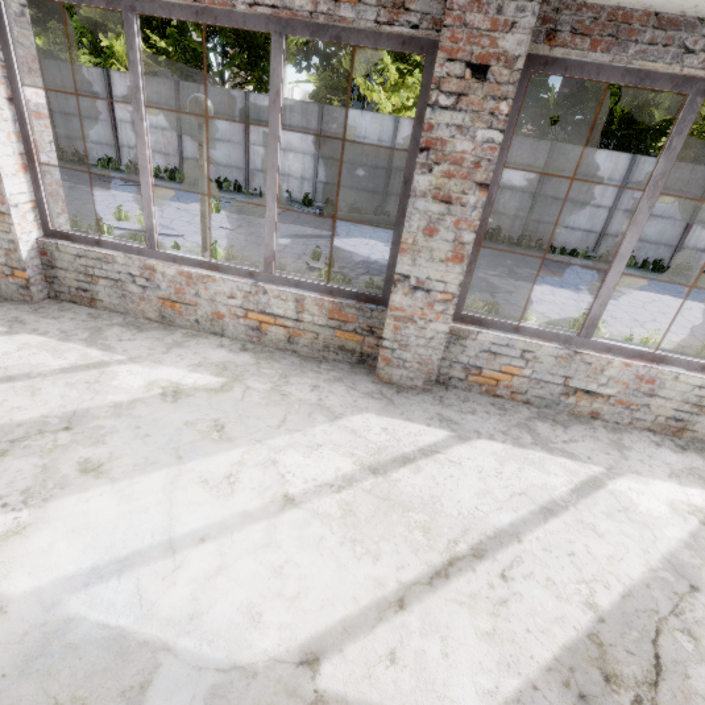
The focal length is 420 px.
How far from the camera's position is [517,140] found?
15.9 metres

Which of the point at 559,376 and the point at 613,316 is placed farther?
the point at 613,316

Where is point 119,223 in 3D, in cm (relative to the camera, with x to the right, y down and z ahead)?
(-644, -356, 1179)

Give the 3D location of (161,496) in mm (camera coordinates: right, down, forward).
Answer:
(-1257, 947, 2766)

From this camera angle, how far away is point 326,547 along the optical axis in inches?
102

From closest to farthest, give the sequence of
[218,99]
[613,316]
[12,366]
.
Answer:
1. [12,366]
2. [613,316]
3. [218,99]

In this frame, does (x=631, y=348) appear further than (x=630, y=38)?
Yes

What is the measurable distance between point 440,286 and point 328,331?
1.28 metres

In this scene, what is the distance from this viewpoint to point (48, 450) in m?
2.98

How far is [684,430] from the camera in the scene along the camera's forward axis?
4.14 metres

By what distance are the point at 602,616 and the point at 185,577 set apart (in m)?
2.43

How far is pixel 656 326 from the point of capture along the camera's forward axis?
1074 centimetres

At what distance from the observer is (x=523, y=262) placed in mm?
14559

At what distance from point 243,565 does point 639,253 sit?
19451 mm

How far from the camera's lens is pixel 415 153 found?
11.9 feet

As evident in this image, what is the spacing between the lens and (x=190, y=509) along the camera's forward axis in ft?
8.89

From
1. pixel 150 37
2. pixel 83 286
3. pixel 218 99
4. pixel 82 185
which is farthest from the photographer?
pixel 150 37

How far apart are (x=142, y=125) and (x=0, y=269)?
7.68ft

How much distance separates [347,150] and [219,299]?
14.8 meters

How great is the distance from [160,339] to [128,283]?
2.46ft

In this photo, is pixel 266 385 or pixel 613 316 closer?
pixel 266 385

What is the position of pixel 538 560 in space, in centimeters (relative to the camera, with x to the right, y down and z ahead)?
(121, 136, 272)

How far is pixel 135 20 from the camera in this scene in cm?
360
